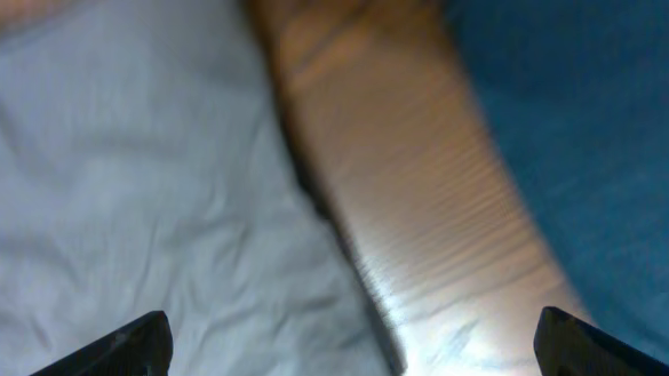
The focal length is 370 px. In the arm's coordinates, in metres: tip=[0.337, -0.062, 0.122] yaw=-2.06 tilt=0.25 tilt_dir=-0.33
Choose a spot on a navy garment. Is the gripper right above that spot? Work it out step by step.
Navy garment: at (594, 72)
Going straight down, the gripper lands at: (360, 222)
Offset right in the image ~ 0.122 m
Offset up in the image ~ 0.085 m
Image right, in the arm's axes = (cos(yaw), sin(yaw)) = (cos(-2.06), sin(-2.06)) = (-0.470, -0.883)
Image up, in the arm's axes = (-sin(yaw), cos(yaw)) = (0.883, -0.470)
Move = offset right * image right + offset up * image up = 0.122 * (-0.470, -0.883) + 0.085 * (0.883, -0.470) = (0.018, -0.148) m
Target = tip + move = (0.337, -0.062) + (0.018, -0.148) = (0.355, -0.210) m
Length of the move = sqrt(0.018**2 + (-0.148)**2) = 0.149 m
Lined up (within 0.02 m)? 0.149 >= 0.02, so no
